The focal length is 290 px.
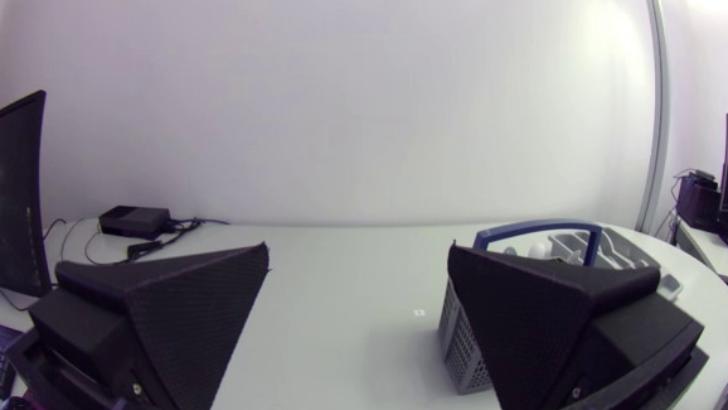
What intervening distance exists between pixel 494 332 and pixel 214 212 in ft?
2.846

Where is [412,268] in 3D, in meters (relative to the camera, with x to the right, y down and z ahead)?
(0.107, 0.141, 0.618)

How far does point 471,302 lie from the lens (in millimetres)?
88

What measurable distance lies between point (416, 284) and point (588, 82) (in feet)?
3.079

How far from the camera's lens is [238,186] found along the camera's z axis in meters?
0.765

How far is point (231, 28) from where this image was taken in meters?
0.609

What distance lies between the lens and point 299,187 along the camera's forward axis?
78.1cm

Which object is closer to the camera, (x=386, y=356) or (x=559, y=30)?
(x=386, y=356)

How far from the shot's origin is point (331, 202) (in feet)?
2.635

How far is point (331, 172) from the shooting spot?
2.537 ft

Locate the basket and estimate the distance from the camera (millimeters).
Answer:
[461,339], 317 millimeters

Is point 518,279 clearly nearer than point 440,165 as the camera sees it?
Yes

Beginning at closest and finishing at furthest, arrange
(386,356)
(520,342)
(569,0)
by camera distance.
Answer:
1. (520,342)
2. (386,356)
3. (569,0)

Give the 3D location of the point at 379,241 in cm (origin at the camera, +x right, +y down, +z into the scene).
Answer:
(4.1, 9.5, 73.5)

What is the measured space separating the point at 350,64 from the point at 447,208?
1.635 feet

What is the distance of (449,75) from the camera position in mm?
702

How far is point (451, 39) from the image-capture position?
66.8 centimetres

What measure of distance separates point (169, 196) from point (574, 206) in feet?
4.718
